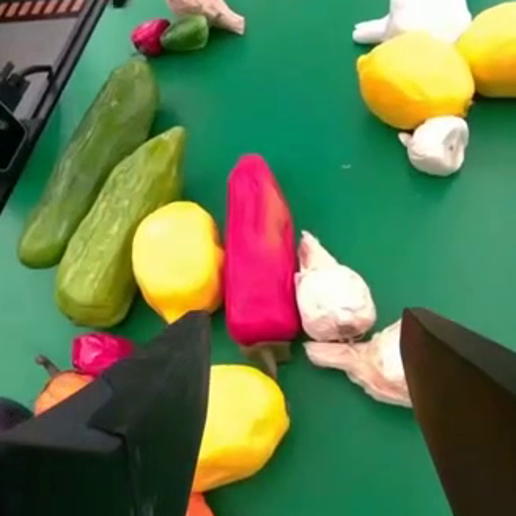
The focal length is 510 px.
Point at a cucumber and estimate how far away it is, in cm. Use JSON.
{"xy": [114, 129], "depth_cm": 32.2}
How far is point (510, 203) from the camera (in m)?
0.274
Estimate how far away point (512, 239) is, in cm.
26.4
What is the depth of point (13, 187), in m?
0.372
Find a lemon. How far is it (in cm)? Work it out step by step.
Location: (417, 87)
Endpoints: (362, 93), (465, 65)
Apparent size = √((465 - 362)² + (93 - 65)²) = 107 px
Physical size ≈ 5.7 cm
Distance from the camera = focal length × physical size / apparent size = 510 × 5.7 / 107 = 27.2 cm
